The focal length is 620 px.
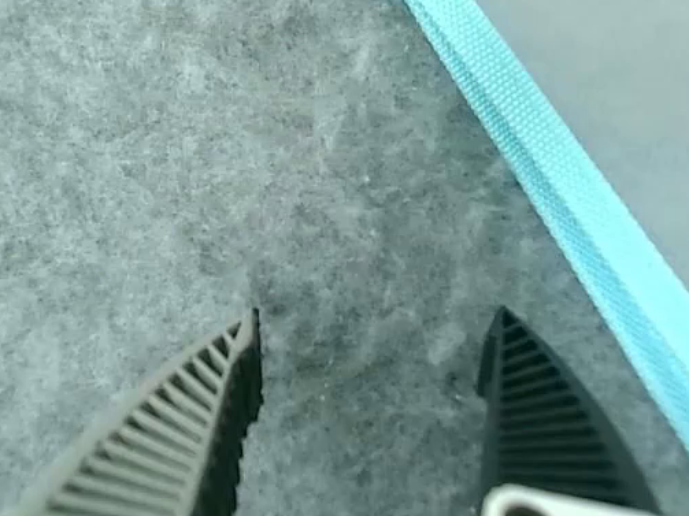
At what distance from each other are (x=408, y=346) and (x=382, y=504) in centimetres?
3.5

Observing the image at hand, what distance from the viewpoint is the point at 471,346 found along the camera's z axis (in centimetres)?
14.3

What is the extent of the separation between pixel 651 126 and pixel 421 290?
6.8 cm

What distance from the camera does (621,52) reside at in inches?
6.01

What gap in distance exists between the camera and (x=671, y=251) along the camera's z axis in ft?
0.46

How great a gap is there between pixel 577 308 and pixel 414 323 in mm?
37

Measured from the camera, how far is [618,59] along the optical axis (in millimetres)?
153

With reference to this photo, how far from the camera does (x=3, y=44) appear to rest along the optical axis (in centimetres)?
16.3

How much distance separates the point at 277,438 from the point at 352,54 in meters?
0.10

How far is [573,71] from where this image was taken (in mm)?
152

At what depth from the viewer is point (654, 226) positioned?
0.468 ft

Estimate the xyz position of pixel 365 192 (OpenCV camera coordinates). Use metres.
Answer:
(0.005, -0.016, 0.151)

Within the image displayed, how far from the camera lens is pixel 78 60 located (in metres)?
0.16

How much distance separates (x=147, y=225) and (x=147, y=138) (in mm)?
23

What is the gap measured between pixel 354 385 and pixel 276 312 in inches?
0.98

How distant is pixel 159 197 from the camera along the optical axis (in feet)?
0.50

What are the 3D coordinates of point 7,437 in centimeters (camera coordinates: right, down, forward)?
(-8.0, 4.2, 14.6)

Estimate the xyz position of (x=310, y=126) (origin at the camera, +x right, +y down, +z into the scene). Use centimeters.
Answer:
(-0.9, -3.3, 15.4)
